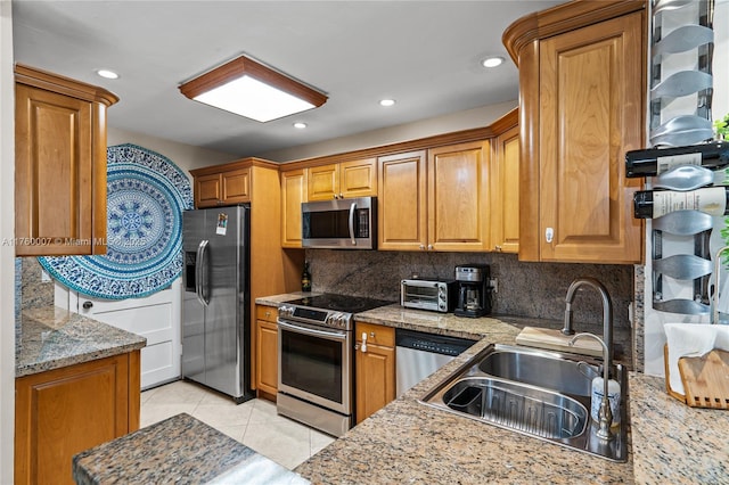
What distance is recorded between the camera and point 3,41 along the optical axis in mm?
1438

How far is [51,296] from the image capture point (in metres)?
2.89

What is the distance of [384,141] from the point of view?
3.40 metres

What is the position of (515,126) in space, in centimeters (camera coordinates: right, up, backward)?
(92, 70, -226)

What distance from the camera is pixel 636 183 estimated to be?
1381 mm

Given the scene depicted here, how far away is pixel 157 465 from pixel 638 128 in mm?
1741

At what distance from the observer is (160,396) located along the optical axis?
346 centimetres

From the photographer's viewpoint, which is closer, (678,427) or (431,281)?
(678,427)

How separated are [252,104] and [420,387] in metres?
2.11

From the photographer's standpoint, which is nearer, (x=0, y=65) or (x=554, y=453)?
(x=554, y=453)

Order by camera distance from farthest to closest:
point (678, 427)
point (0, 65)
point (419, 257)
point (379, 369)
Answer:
point (419, 257) → point (379, 369) → point (0, 65) → point (678, 427)

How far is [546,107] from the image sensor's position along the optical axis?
155cm

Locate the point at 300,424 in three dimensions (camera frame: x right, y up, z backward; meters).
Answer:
(-0.52, -1.47, -3.01)

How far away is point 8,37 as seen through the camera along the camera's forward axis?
4.78ft

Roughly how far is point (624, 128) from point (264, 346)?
3.04 metres

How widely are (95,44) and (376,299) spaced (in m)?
2.59

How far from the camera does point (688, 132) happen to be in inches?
45.8

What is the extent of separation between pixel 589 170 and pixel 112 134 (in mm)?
3711

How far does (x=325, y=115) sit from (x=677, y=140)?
2.38 metres

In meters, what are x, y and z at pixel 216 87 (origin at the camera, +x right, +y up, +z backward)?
(-0.89, 0.94, -2.24)

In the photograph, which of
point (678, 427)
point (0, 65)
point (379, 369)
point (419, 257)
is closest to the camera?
point (678, 427)

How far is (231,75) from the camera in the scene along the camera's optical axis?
213 cm

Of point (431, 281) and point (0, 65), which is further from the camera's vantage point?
point (431, 281)
